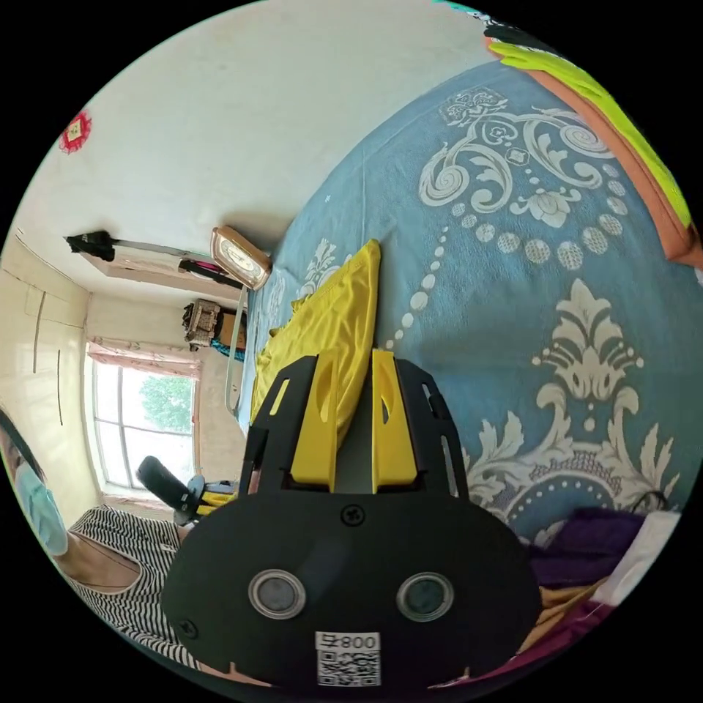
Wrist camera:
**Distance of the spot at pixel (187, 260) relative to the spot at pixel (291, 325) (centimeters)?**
About 125.3 cm

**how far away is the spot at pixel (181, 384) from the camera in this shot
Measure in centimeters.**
About 259.2 cm

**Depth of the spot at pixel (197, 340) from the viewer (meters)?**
About 2.037 m

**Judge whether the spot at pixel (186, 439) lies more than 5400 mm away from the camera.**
No

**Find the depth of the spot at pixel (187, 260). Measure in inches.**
About 40.1 in

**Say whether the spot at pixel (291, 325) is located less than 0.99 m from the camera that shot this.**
Yes

